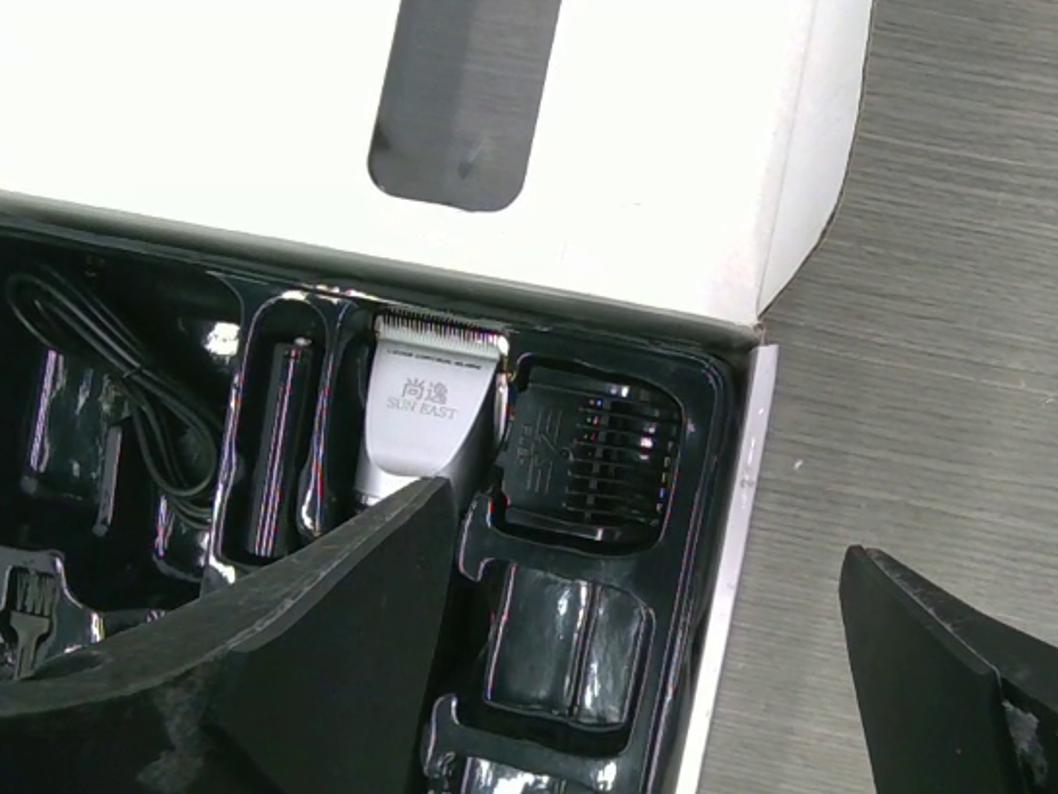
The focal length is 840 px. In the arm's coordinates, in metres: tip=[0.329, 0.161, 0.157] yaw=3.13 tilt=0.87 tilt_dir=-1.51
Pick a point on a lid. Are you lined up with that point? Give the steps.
Lid: at (543, 146)
Where the gripper would land if it went straight down: (669, 522)
Gap right in the image: about -0.034 m
Gap up in the image: about 0.104 m
Image right, in the arm's axes = (cos(yaw), sin(yaw)) = (cos(3.13), sin(3.13)) = (-1.000, 0.012)
Image up, in the arm's axes = (-sin(yaw), cos(yaw)) = (-0.012, -1.000)
Move = gap right * image right + gap up * image up = -0.034 * (-1.000, 0.012) + 0.104 * (-0.012, -1.000) = (0.033, -0.104) m
New position = tip + move = (0.329, 0.161) + (0.033, -0.104) = (0.362, 0.057) m
Distance to move = sqrt(0.033^2 + (-0.104)^2) = 0.109 m
Lined up (within 0.02 m)? 0.109 >= 0.02, so no
